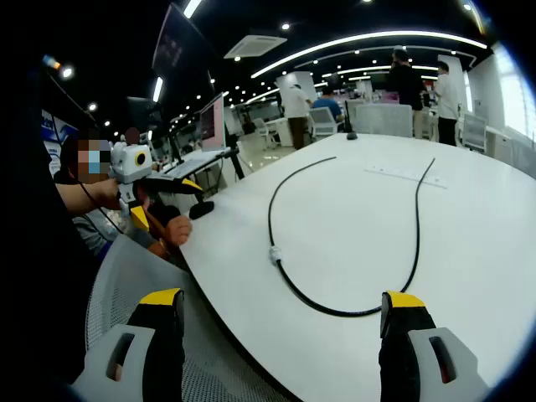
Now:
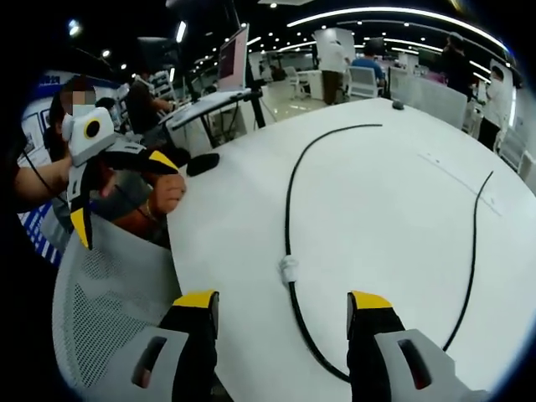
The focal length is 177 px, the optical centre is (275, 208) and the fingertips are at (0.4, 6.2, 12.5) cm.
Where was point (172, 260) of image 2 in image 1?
[193, 278]
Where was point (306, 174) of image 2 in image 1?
[280, 204]
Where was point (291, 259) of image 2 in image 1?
[275, 247]
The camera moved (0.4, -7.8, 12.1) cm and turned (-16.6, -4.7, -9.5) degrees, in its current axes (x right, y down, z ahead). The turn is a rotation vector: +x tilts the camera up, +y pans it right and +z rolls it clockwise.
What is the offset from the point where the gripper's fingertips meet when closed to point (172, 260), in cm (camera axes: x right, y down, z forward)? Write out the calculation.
Match in image 1: (193, 278)
Lens distortion: large, but it mostly cancels out here
Corrected for the turn = (193, 278) rotated by (16.6, 4.7, 9.5) degrees = (209, 211)
Shift in y = 211 - 260 = -49 px
Pixels from centre = 211 - 208 = 3 px
Depth = (focal length * move down - pixels from centre * move ahead) / shift = (177 * (-7.8) - 3 * 12.1) / (-49) = (-1380.6 - 36.3) / (-49) = -1416.9 / (-49) = 28.9 cm
Right of the camera: about -19.9 cm
Down from the camera: about 10.0 cm
From the fingertips = (right, down, depth) - fingertips = (-19.9, 10.0, 28.9) - (0.4, 6.2, 12.5) = (-20.3, 3.8, 16.4) cm
Would closing now pinch that exact spot? no
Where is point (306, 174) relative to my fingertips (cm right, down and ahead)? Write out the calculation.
Match in image 1: (280, 204)
Lens distortion: small
Corrected for the turn = (280, 204) rotated by (16.6, 4.7, 9.5) degrees = (300, 153)
Shift in y = 153 - 174 = -21 px
Pixels from centre = 153 - 208 = -55 px
Depth = (focal length * move down - pixels from centre * move ahead) / shift = (177 * (-7.8) - (-55) * 12.1) / (-21) = (-1380.6 - (-665.5)) / (-21) = -715.1 / (-21) = 34.1 cm
Right of the camera = (x - centre x) * depth / focal length = (306 - 275) * 34.1 / 177 = 6.0 cm
Down from the camera = (y - centre y) * depth / focal length = (174 - 208) * 34.1 / 177 = -6.6 cm
From the fingertips = (right, down, depth) - fingertips = (6.0, -6.6, 34.1) - (0.4, 6.2, 12.5) = (5.6, -12.8, 21.6) cm
Would closing now pinch that exact spot? no
